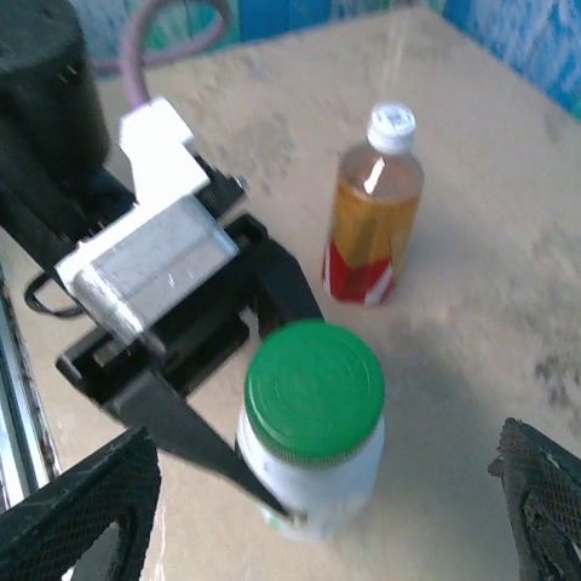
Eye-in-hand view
Depth aside, aligning with the white cap at (392, 121) needs a move of 42 millimeters right and 25 millimeters up.
The along-axis distance from the fingertips to the amber bottle at (372, 231) works out to 270 millimeters.
Distance from the claw tips to the green cap at (315, 387) is estimated at 33 millimeters.
The separation between the fingertips and the white bottle at (306, 490) measures 68 millimeters.
The remaining forward travel before the fingers are even with the white cap at (392, 121) is 260 millimeters.
The lateral move that lines the hand up with the amber bottle at (372, 231) is 33 millimeters right.
